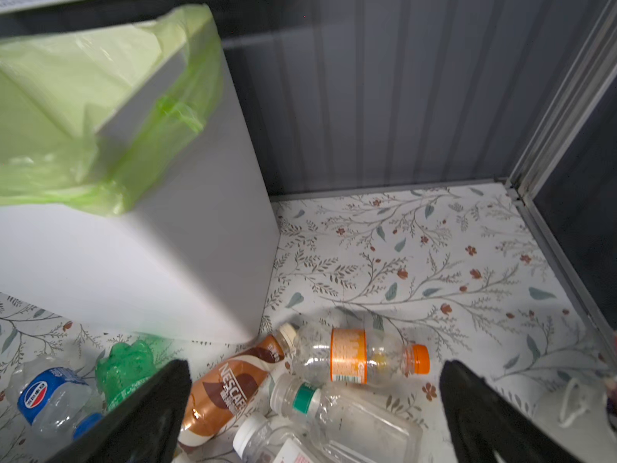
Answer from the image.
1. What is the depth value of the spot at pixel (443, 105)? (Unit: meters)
0.406 m
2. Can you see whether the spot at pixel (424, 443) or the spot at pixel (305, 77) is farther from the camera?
The spot at pixel (305, 77)
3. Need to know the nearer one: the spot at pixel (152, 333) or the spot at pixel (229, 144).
The spot at pixel (229, 144)
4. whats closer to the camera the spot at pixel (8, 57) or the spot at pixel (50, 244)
The spot at pixel (50, 244)
